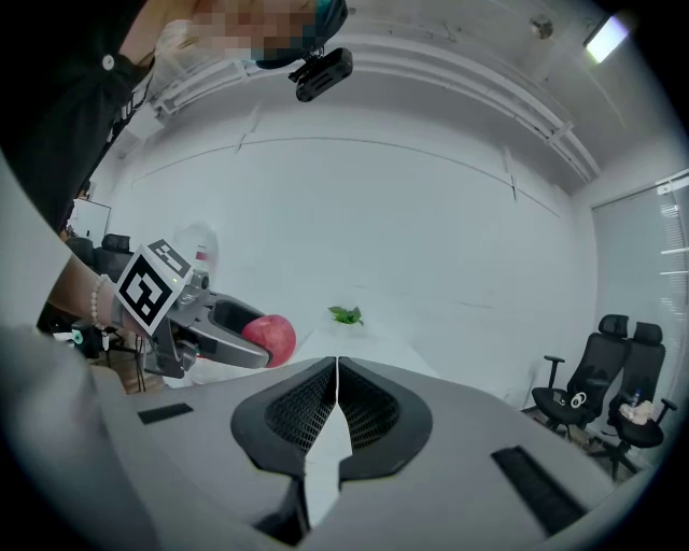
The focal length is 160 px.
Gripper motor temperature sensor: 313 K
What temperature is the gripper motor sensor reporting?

313 K

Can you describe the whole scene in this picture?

A wide fisheye view shows a white-walled room with a gray gripper in the foreground. On the left, a second gripper with black-and-white square markers holds a round red object. Black office chairs stand on the right, and some green leaves are visible near the middle.

Say which is nearer to the lens: the apple @ 270,338 or point 280,310. Tell me briefly.

The apple @ 270,338, I think.

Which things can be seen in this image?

There are grippers, a red apple, green leaves, black office chairs, square printed markers, window blinds and a ceiling light.

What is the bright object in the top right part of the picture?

It is a ceiling light.

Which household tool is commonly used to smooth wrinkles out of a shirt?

A clothes iron

how far away is point 212,155 from the camera in this shot
Round it. Tell me briefly.

Roughly 109 cm from the viewpoint.

